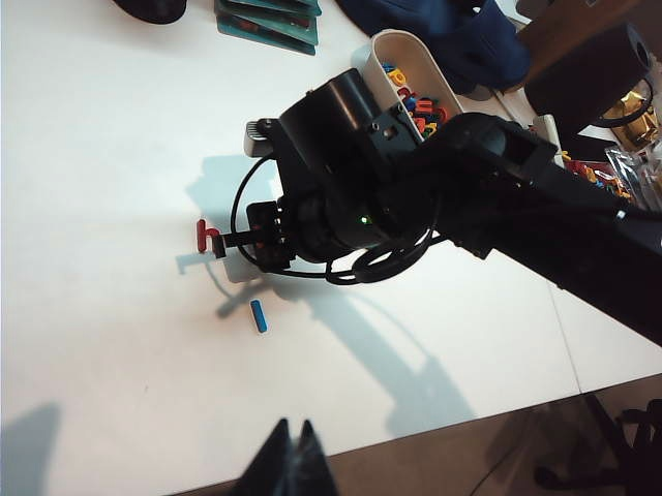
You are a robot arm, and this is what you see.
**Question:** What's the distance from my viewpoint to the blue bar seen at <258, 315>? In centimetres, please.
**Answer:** 45.1cm.

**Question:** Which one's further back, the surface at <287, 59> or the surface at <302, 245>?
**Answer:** The surface at <287, 59>.

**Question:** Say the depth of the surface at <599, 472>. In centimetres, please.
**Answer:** 155.6cm.

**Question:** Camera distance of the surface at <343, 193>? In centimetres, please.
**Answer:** 29.9cm.

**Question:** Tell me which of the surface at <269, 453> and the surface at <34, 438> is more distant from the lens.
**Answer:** The surface at <34, 438>.

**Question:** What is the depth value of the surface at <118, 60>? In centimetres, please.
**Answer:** 47.2cm.

